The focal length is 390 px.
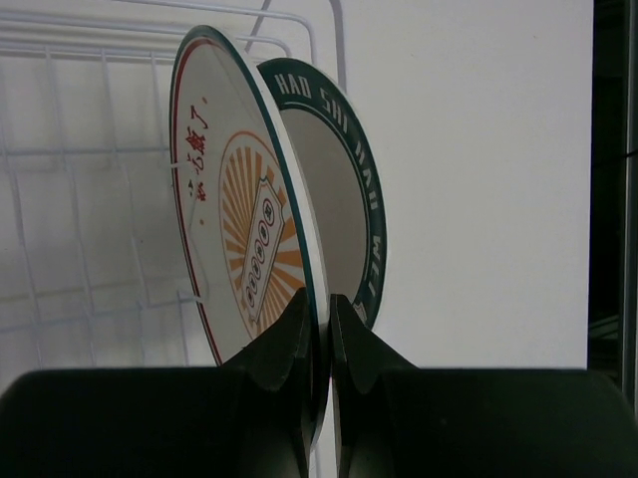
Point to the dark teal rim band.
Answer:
(371, 199)

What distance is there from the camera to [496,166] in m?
0.41

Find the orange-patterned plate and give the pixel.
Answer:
(244,229)

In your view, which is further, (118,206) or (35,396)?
(118,206)

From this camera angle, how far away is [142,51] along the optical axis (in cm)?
27.6

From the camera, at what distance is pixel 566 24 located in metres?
0.43

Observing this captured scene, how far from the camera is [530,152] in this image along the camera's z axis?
43.1 centimetres

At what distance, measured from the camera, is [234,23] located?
0.30m

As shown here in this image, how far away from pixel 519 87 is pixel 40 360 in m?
0.50

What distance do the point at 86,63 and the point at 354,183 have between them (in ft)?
0.71

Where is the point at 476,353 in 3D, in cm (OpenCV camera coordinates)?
(16.5, 12.1, 43.1)

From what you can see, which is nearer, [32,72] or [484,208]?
[32,72]

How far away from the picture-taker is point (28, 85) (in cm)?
25.3

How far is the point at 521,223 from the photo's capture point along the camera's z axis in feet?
1.43

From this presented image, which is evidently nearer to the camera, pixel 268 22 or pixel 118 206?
pixel 118 206

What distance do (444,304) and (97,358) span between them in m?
0.32

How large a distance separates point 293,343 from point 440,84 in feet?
1.16

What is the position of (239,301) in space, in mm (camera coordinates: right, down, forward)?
(-47, 31, 214)

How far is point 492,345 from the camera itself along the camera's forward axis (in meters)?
0.44
